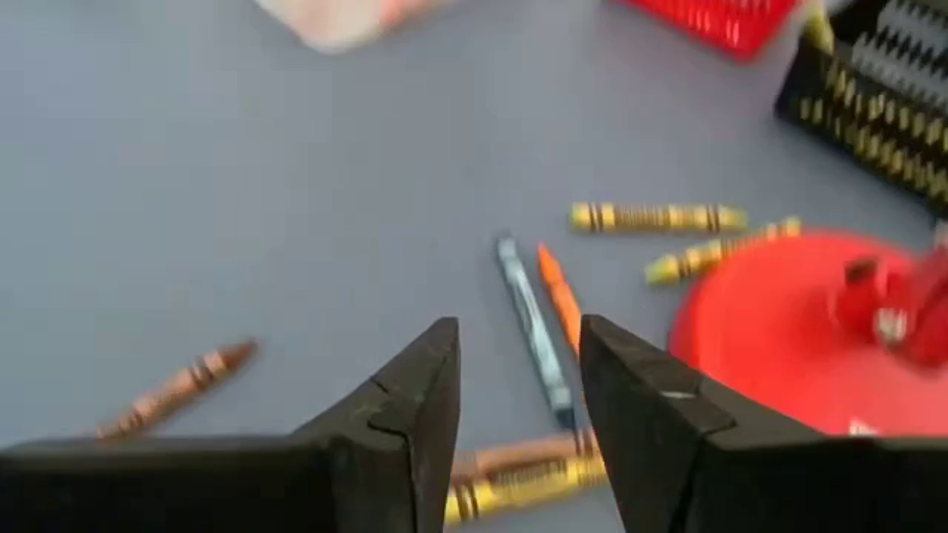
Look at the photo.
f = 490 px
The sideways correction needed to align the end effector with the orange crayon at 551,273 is 2cm to the right.
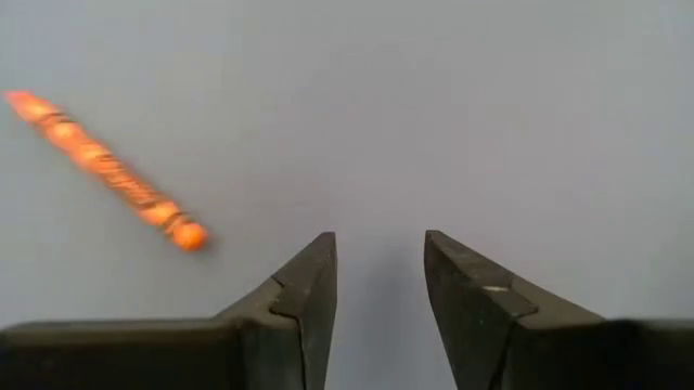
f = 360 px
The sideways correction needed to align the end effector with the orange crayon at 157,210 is 7cm to the left.
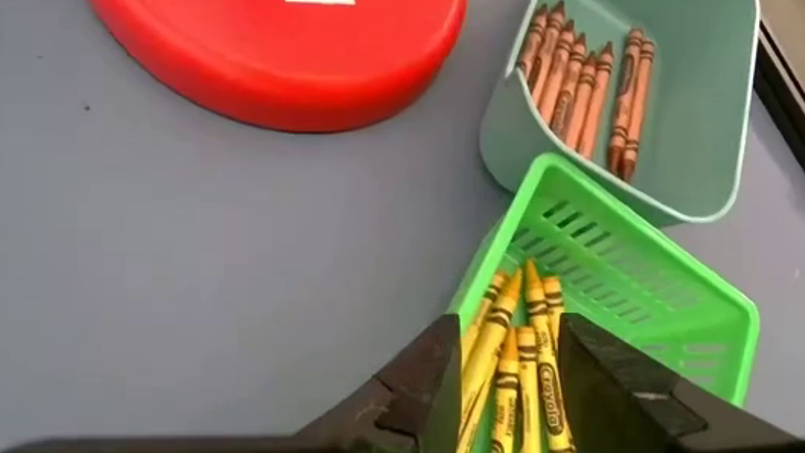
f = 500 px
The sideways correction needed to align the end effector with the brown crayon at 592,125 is 5cm to the right.
